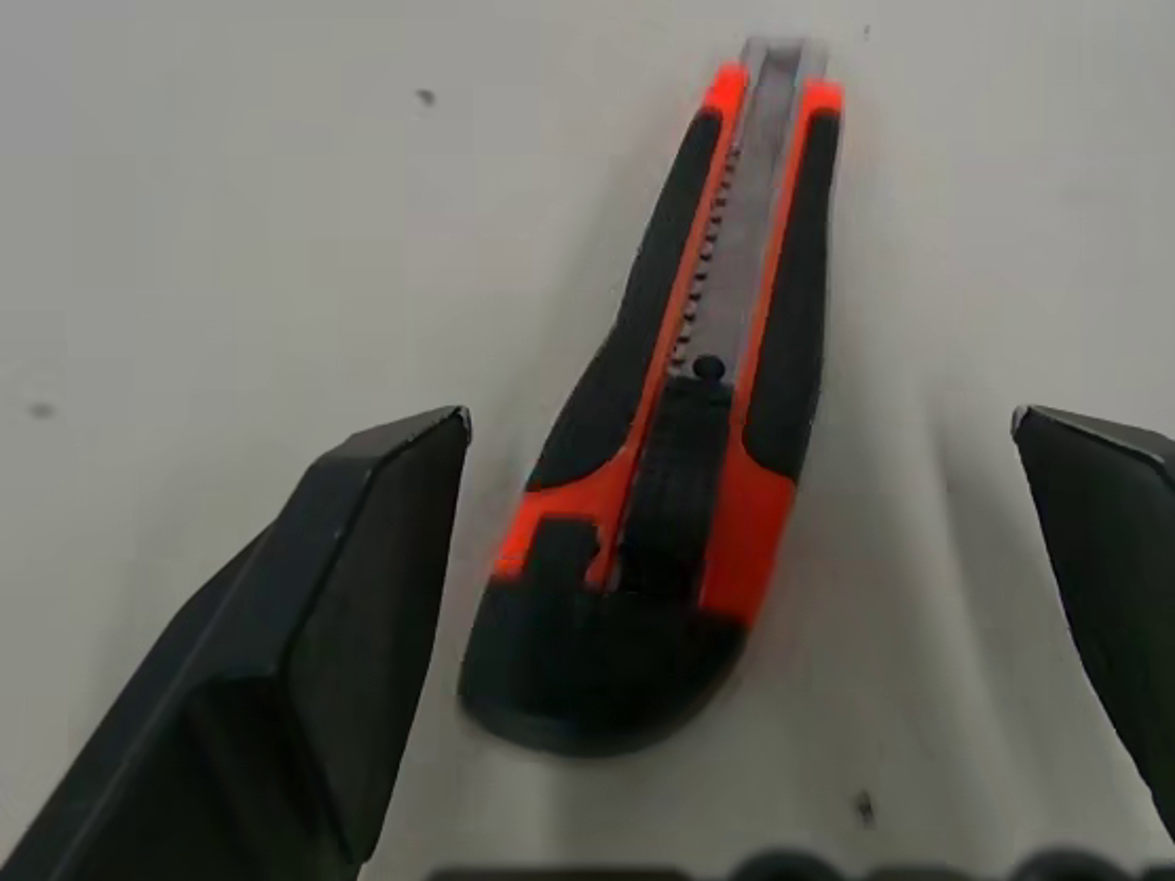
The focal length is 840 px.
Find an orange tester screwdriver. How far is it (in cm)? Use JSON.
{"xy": [637, 558], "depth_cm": 11.0}
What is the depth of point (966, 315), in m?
0.143
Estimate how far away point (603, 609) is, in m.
0.107
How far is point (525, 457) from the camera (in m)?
0.123
